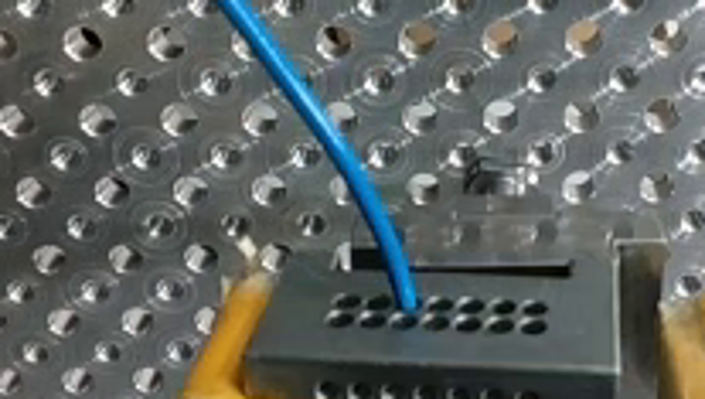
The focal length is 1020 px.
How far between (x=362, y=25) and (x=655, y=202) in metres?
0.088

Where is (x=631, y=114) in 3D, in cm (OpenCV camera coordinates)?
(6.9, -2.1, 24.8)

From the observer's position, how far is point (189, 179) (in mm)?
271

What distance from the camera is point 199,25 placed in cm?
25.0

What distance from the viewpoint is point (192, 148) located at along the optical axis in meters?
0.266

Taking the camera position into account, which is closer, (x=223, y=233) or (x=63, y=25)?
(x=63, y=25)

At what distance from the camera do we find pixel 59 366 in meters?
0.303

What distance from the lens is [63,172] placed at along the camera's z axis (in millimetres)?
274

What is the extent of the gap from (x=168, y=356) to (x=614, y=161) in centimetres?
13.6

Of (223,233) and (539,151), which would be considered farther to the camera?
(223,233)

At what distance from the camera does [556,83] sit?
247mm

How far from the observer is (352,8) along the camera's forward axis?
244 millimetres

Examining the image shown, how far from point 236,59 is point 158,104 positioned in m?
0.024

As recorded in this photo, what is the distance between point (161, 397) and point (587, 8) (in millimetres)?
164

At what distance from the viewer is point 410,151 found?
26.0 cm

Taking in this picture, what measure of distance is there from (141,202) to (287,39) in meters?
0.061

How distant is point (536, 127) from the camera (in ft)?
0.829

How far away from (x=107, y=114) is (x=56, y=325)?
0.226ft

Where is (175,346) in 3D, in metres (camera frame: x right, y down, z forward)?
(-0.049, 0.041, 0.298)

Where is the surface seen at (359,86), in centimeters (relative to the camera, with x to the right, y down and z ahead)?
(0.2, -2.8, 25.3)
